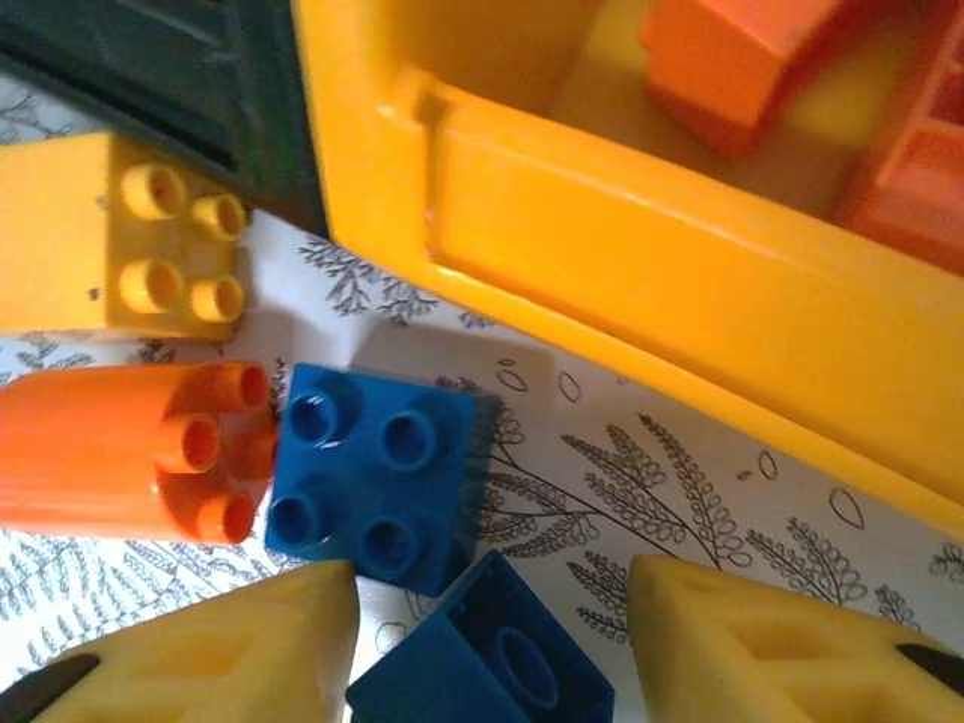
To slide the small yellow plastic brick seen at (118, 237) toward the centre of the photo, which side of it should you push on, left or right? left
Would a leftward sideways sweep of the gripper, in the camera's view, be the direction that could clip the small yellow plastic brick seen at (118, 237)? yes
